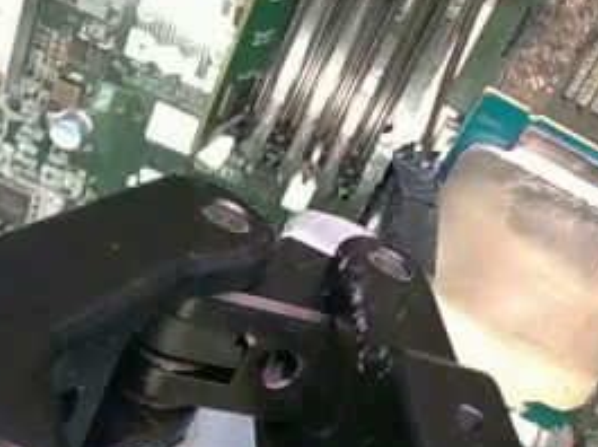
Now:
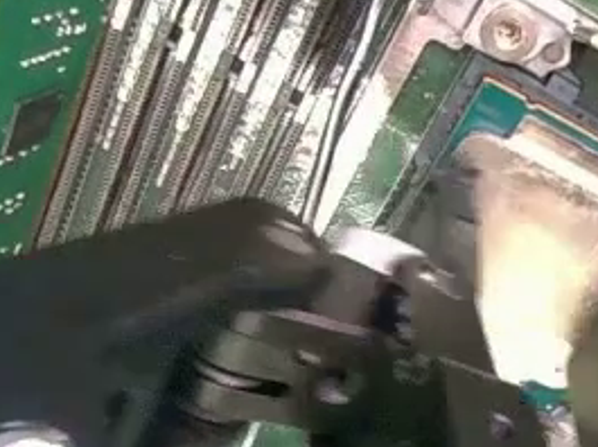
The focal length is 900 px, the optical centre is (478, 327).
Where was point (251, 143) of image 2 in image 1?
out of view
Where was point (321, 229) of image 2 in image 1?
[463, 60]
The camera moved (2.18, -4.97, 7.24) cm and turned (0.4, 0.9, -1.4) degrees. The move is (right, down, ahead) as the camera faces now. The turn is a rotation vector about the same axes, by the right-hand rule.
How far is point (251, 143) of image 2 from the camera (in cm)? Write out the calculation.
In image 1: out of view, so can't triangulate
Depth: about 15.0 cm
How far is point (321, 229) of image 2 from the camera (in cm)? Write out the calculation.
In image 1: (463, 60)
Lens distortion: small
Without the rotation = (463, 60) rotated by (-0.4, -0.9, 1.4) degrees = (455, 66)
Parallax in y = 66 - 229 = -163 px
Pixels from centre = 66 - 327 = -261 px
Depth = (focal length * move down - pixels from centre * move ahead) / parallax = (900 * (-4.97) - (-261) * 7.24) / (-163) = (-4473 - (-1889.64)) / (-163) = -2583.36 / (-163) = 15.8 cm
